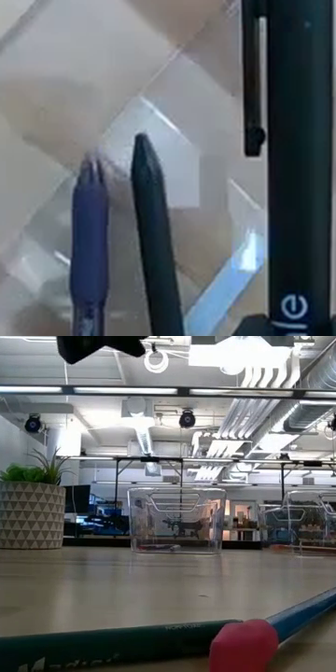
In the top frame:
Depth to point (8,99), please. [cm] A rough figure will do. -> 21 centimeters
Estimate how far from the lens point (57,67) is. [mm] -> 216 millimeters
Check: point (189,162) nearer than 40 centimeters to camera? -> Yes
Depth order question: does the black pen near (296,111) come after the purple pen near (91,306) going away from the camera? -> No
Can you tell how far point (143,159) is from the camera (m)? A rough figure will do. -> 0.21 meters
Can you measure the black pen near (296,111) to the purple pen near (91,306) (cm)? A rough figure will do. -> 12 centimeters
